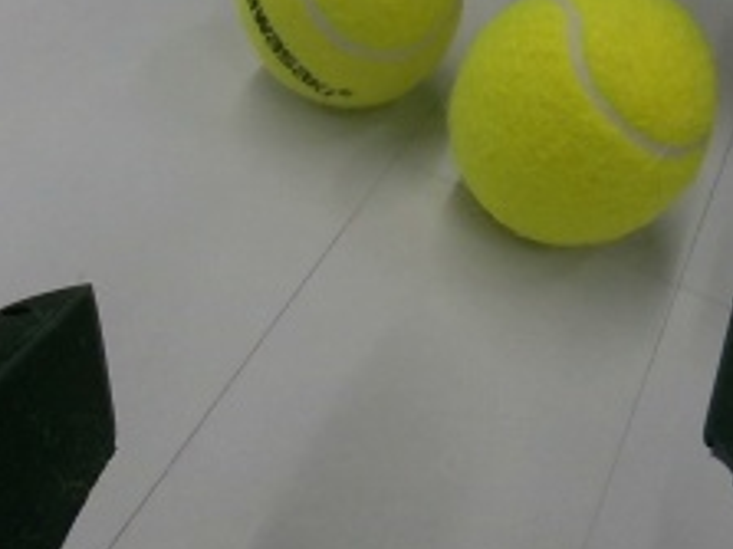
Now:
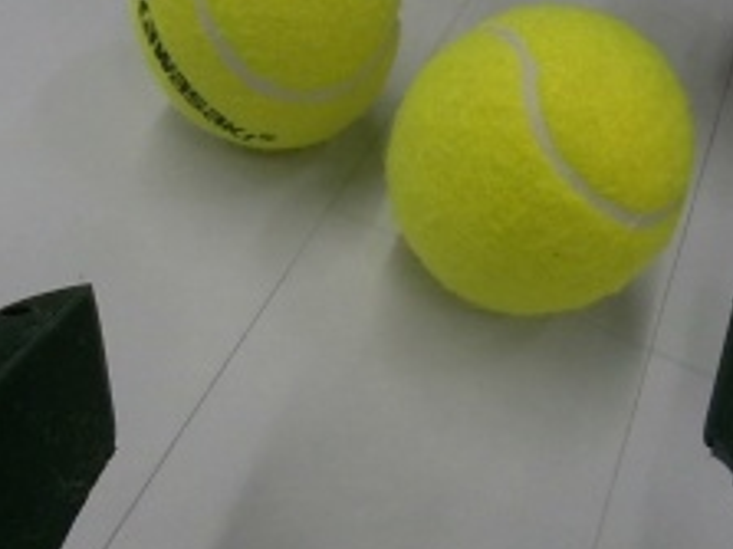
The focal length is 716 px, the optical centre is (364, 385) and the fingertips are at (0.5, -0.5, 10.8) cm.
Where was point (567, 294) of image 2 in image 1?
[603, 219]
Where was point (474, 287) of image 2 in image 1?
[522, 215]
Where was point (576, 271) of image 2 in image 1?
[612, 195]
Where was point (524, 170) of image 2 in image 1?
[568, 105]
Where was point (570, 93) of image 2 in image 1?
[608, 41]
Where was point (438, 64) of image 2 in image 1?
[497, 23]
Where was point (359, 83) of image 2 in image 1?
[428, 46]
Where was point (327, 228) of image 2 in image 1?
[391, 176]
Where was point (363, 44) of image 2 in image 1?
[432, 10]
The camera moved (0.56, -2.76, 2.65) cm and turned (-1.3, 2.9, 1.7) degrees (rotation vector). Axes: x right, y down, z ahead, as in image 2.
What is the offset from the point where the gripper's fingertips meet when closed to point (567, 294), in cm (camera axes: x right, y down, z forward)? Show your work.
In image 1: (603, 219)
Lens distortion: small
With the camera's turn undone = (603, 219) rotated by (1.3, -2.9, -1.7) degrees = (559, 198)
Parallax in y = 198 - 294 = -96 px
Pixels from centre = 198 - 385 = -187 px
Depth = (focal length * move down - pixels from centre * move ahead) / parallax = (716 * (-2.76) - (-187) * 2.65) / (-96) = (-1976.16 - (-495.55)) / (-96) = -1480.61 / (-96) = 15.4 cm
Right of the camera = (x - centre x) * depth / focal length = (567 - 364) * 15.4 / 716 = 4.4 cm
Down from the camera = (y - centre y) * depth / focal length = (294 - 385) * 15.4 / 716 = -2.0 cm
Offset = (right, down, depth) - fingertips = (4.4, -2.0, 15.4) - (0.5, -0.5, 10.8) = (3.9, -1.5, 4.6) cm
Would the fingertips close on that exact spot? no
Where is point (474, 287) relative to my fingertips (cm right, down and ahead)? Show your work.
In image 1: (522, 215)
Lens distortion: small
With the camera's turn undone = (522, 215) rotated by (1.3, -2.9, -1.7) degrees = (480, 195)
Parallax in y = 195 - 287 = -92 px
Pixels from centre = 195 - 385 = -190 px
Depth = (focal length * move down - pixels from centre * move ahead) / parallax = (716 * (-2.76) - (-190) * 2.65) / (-92) = (-1976.16 - (-503.5)) / (-92) = -1472.66 / (-92) = 16.0 cm
Right of the camera = (x - centre x) * depth / focal length = (474 - 364) * 16.0 / 716 = 2.5 cm
Down from the camera = (y - centre y) * depth / focal length = (287 - 385) * 16.0 / 716 = -2.2 cm
Offset = (right, down, depth) - fingertips = (2.5, -2.2, 16.0) - (0.5, -0.5, 10.8) = (2.0, -1.7, 5.2) cm
Would the fingertips close on that exact spot? no
